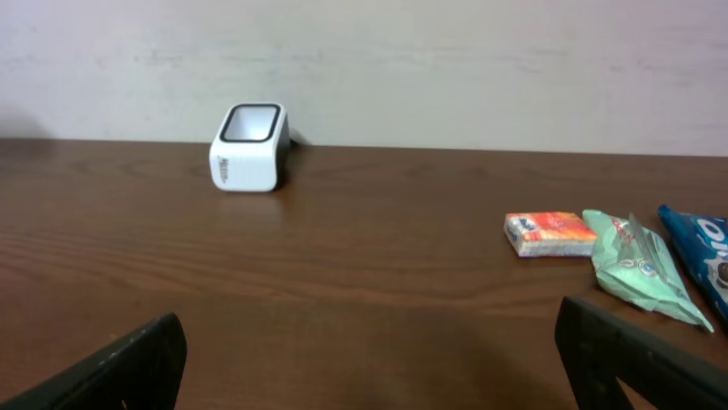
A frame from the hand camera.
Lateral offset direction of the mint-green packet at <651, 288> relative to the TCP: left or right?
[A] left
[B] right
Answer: B
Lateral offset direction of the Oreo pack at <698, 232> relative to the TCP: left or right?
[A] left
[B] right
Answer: B
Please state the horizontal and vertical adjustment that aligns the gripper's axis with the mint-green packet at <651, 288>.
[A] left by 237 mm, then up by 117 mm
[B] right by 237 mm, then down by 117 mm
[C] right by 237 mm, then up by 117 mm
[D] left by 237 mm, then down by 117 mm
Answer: B
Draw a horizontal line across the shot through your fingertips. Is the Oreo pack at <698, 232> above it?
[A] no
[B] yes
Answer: B
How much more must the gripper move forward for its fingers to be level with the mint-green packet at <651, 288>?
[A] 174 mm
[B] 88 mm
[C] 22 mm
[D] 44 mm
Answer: A
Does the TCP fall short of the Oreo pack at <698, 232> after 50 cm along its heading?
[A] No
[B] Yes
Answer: A
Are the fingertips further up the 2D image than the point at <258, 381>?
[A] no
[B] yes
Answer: B
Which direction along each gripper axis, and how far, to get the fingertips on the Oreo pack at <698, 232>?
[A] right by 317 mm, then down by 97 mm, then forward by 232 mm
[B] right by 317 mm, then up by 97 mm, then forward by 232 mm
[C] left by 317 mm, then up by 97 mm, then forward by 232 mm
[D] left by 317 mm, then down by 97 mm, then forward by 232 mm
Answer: A
